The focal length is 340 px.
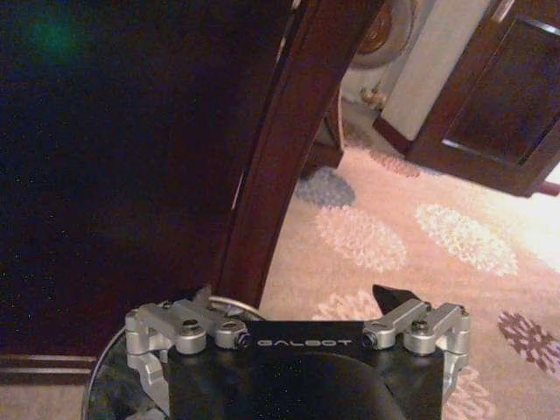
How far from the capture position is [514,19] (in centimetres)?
159.9

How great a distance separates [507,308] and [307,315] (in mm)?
697

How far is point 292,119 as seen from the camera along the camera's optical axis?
39.4 cm

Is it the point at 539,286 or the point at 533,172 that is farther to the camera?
the point at 533,172

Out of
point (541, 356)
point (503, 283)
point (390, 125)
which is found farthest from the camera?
point (390, 125)

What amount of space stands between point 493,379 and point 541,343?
0.967 feet

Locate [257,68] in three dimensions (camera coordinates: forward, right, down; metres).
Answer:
(0.688, -0.038, -0.290)

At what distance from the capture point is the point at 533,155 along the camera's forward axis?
194.4 centimetres

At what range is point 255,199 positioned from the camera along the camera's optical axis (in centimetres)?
45.2

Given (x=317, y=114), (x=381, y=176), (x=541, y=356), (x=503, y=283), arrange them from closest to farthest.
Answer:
(x=317, y=114) < (x=541, y=356) < (x=503, y=283) < (x=381, y=176)

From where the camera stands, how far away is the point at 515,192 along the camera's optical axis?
6.724ft

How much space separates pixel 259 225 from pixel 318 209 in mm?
754

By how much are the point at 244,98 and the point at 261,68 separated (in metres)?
0.07

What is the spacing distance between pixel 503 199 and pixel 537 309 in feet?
3.32

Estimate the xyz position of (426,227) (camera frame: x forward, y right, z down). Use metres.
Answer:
(1.353, 0.595, 0.059)

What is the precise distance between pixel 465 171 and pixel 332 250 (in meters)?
1.37

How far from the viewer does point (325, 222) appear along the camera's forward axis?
1148 mm

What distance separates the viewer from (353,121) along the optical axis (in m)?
2.33

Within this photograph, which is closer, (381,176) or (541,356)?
(541,356)

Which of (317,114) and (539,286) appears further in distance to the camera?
(539,286)

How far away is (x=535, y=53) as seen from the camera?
167.4cm

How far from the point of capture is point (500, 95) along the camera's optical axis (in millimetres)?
1785

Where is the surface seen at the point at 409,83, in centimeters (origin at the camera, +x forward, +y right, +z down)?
(211.4, 82.9, -80.0)
